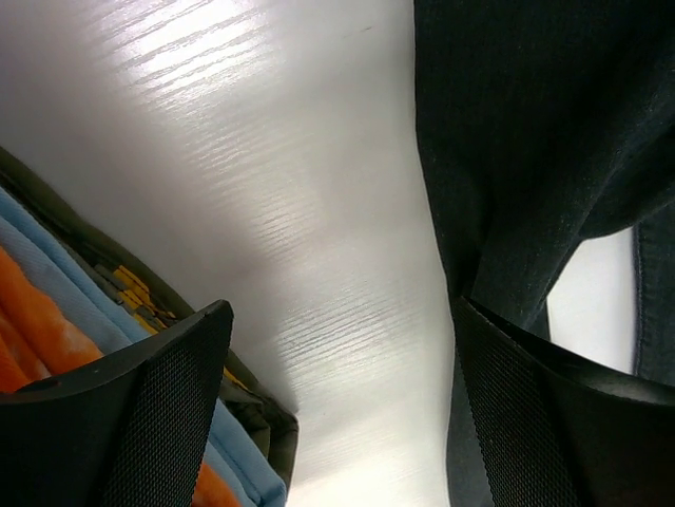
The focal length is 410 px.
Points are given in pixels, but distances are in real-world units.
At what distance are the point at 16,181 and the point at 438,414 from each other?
314mm

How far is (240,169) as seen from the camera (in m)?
0.213

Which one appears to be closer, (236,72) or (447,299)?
(236,72)

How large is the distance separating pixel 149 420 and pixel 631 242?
30.0 cm

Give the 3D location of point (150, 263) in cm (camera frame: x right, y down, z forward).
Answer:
(-10.9, 0.5, 23.1)

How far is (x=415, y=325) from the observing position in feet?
0.922

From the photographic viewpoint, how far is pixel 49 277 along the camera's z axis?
0.536ft

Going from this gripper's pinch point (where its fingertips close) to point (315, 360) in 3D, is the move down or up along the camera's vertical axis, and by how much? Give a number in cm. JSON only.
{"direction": "down", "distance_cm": 5.4}

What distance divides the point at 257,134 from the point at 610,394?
0.183 metres

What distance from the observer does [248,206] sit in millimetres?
223

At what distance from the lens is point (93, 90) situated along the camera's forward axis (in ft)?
0.610

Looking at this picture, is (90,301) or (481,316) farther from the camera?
(90,301)

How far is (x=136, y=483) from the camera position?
0.084m

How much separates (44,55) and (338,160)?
0.138 meters

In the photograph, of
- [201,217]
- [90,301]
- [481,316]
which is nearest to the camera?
[481,316]

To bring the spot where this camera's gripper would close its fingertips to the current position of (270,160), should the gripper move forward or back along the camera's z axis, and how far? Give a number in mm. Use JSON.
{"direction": "forward", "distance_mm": 64}

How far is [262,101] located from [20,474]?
17.5cm

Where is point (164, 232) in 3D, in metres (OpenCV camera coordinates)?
(-0.097, -0.012, 0.224)

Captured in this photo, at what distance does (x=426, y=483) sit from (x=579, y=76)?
0.349m

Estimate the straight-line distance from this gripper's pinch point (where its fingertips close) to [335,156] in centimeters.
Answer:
9.7

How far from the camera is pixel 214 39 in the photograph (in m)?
0.183

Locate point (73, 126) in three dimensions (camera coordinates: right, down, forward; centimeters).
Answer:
(-12.7, -6.0, 19.2)

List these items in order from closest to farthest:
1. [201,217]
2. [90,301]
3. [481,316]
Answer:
[481,316]
[90,301]
[201,217]

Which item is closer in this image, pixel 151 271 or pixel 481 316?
pixel 481 316

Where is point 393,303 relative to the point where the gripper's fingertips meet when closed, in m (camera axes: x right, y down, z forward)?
(0.034, 0.013, 0.120)

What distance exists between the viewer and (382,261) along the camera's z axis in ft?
0.828

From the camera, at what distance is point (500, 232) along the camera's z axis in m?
0.226
